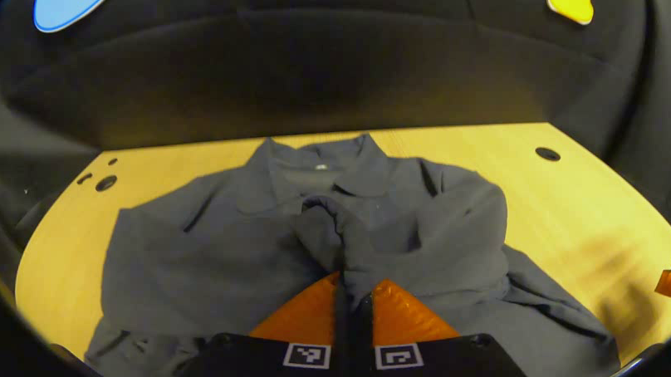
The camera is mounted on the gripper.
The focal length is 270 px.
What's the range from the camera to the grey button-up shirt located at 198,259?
0.238 m.

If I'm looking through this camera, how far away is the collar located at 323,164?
0.381 m.

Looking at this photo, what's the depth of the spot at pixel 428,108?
0.414 m.

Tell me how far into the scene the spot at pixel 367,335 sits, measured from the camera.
0.089 m.

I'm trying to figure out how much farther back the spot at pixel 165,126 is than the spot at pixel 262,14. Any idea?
0.140 m.

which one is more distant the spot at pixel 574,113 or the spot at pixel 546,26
The spot at pixel 574,113.

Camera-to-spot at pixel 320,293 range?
0.125 m.

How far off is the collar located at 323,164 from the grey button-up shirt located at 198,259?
0.226 m.

